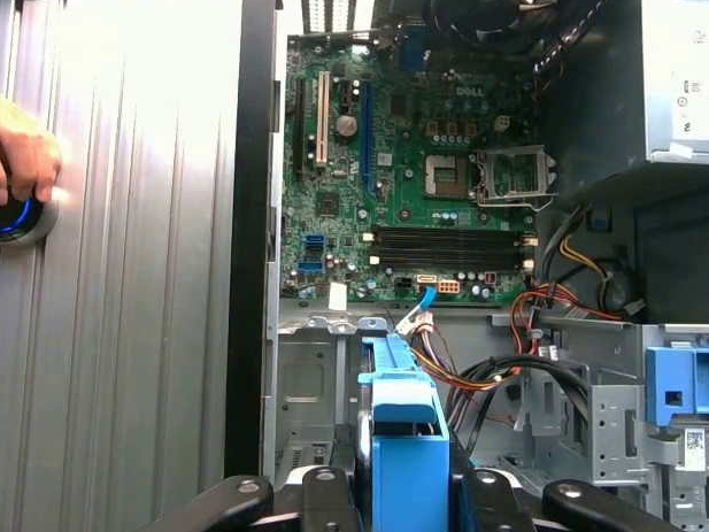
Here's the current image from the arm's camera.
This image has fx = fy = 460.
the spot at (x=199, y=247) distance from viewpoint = 43 centimeters.
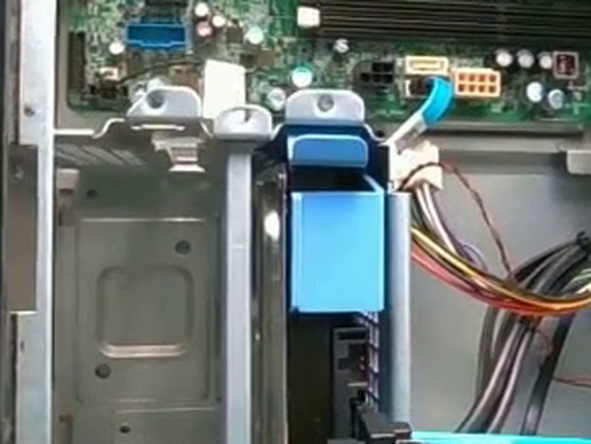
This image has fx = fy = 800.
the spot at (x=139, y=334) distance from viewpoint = 32 centimeters.
